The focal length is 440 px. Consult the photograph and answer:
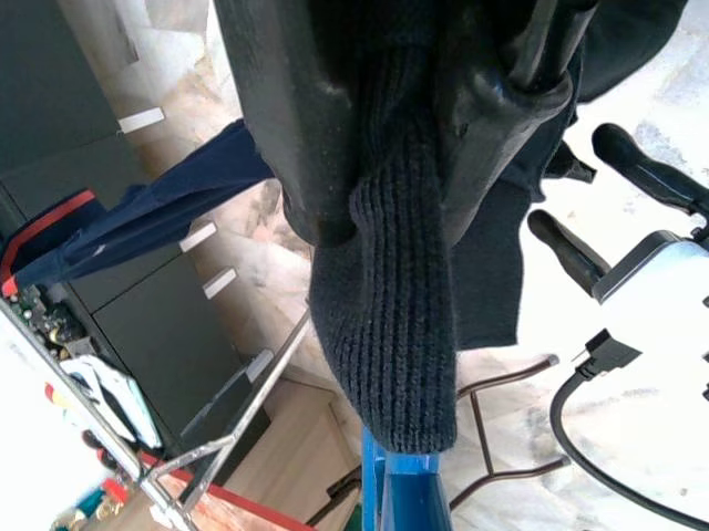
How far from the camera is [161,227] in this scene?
60.7cm

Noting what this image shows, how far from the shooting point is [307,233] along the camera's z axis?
0.08 metres

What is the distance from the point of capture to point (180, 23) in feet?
3.62

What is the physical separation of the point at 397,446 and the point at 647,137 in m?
0.95

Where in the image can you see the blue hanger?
[406, 488]

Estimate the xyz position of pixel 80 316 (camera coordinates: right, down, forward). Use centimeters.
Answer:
(-65.7, 10.8, 104.6)

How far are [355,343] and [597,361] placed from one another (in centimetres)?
22.0

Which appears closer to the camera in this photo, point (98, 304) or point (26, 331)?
point (26, 331)

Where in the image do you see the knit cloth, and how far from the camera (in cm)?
(389, 332), 6.0 cm

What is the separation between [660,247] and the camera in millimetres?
195

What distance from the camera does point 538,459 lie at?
1.33 m

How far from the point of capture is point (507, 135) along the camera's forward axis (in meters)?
0.06

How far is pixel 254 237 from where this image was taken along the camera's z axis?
139.2 cm

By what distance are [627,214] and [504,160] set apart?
37.92 inches

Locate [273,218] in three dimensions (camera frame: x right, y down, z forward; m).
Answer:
(-0.242, -0.159, 1.305)

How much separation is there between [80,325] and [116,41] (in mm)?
805

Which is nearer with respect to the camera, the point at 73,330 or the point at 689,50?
the point at 689,50

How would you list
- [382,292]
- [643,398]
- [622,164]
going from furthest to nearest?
[643,398] > [622,164] > [382,292]

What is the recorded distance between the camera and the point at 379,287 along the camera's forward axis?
0.06 meters
